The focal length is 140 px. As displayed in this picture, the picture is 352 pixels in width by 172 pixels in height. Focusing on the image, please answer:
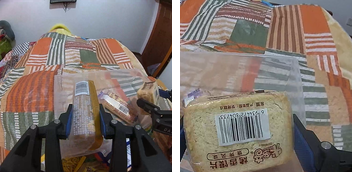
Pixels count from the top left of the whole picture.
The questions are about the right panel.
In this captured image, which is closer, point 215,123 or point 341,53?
point 215,123

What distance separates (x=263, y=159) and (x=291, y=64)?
0.378ft

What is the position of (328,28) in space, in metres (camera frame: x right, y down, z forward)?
(0.231, -0.195, 0.446)

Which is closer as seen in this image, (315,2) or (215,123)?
(215,123)

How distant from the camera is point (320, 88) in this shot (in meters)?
0.235

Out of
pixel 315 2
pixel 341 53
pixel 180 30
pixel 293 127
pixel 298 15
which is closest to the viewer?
pixel 293 127

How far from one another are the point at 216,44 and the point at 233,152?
0.356 metres

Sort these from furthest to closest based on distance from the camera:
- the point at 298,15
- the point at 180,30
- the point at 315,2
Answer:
the point at 315,2
the point at 298,15
the point at 180,30

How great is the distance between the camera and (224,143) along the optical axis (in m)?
0.083

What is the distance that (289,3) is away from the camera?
51.23 inches

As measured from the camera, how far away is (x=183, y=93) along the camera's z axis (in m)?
0.211

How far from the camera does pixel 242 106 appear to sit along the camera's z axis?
9.1 cm

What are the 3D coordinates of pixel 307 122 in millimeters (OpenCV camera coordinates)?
(61, 51, 195)

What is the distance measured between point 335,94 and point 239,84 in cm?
16.7

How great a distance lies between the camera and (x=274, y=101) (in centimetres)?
9.7

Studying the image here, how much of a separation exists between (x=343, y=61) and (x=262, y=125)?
0.386 metres

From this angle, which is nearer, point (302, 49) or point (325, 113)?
point (325, 113)

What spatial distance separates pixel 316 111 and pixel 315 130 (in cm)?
3.2

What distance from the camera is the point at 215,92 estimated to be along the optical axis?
0.724ft

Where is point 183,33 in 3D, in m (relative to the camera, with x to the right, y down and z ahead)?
(-0.287, -0.191, 0.424)

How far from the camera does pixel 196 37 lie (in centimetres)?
41.0

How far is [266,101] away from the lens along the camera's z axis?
0.314 feet

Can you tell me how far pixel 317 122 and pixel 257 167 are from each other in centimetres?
13.2
